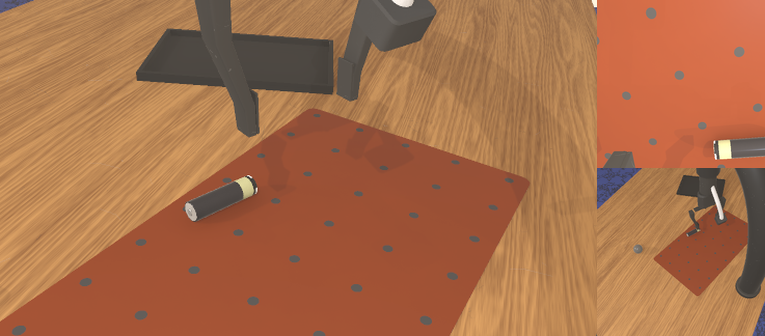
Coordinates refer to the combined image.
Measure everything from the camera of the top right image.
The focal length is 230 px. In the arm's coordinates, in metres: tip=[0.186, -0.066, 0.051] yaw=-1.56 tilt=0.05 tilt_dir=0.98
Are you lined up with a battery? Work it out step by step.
Battery: at (749, 148)
Going straight down, the gripper lands at: (719, 80)
Offset right in the picture ~ 0.028 m
Offset up in the picture ~ -0.060 m
Picture right, in the arm's axes = (cos(yaw), sin(yaw)) = (cos(-1.56), sin(-1.56)) = (0.011, -1.000)
Picture up, in the arm's axes = (-sin(yaw), cos(yaw)) = (1.000, 0.011)
Move = offset right * picture right + offset up * picture up = 0.028 * (0.011, -1.000) + (-0.060) * (1.000, 0.011) = (-0.060, -0.029) m
Goal = tip + move = (0.186, -0.066) + (-0.060, -0.029) = (0.126, -0.095) m
Length of the move = sqrt((-0.060)**2 + (-0.029)**2) = 0.067 m
Lined up (within 0.02 m)? 0.067 >= 0.02, so no
